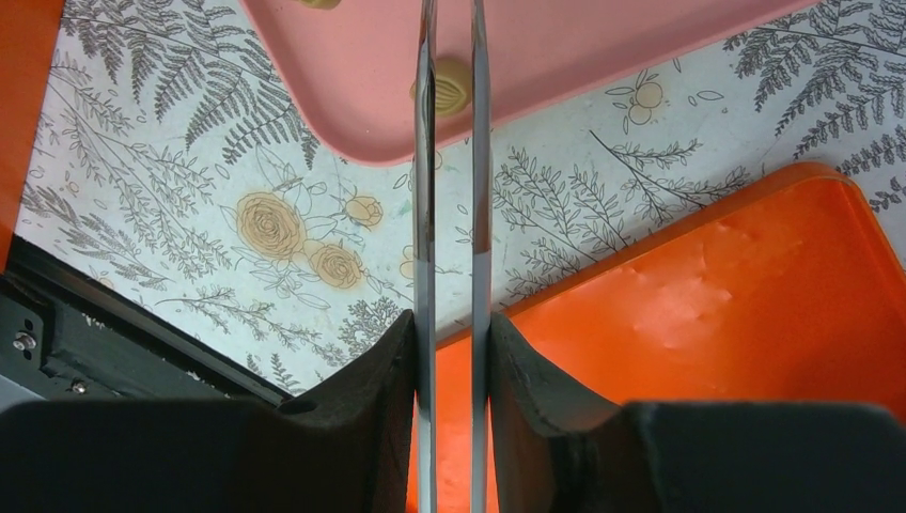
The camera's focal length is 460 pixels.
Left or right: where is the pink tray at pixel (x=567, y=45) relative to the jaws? Right.
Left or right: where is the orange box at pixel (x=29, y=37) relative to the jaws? Left.
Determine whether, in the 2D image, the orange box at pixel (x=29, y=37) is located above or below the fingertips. Above.
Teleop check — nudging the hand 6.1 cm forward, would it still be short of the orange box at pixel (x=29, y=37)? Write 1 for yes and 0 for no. 1
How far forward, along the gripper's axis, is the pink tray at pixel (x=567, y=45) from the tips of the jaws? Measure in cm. 9.3 cm.
